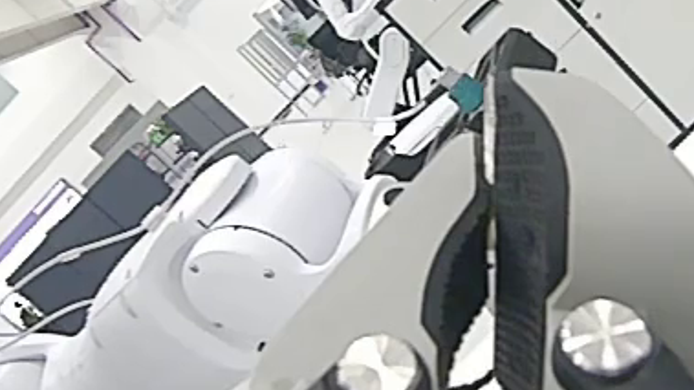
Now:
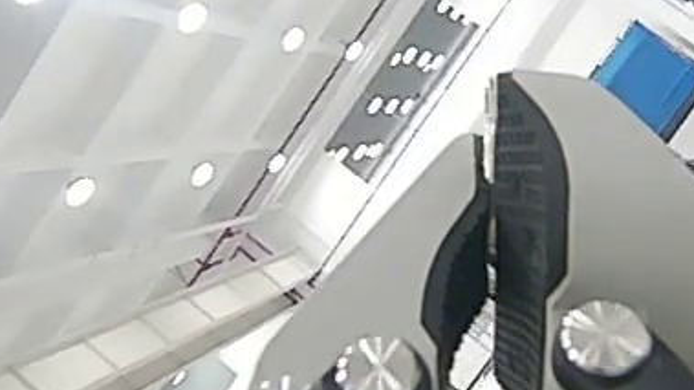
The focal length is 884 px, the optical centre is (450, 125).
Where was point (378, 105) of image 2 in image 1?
out of view
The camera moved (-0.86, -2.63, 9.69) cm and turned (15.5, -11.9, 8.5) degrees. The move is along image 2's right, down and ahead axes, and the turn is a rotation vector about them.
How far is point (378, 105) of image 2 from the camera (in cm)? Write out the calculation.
In image 1: out of view, so can't triangulate
Estimated depth ≈ 641.6 cm
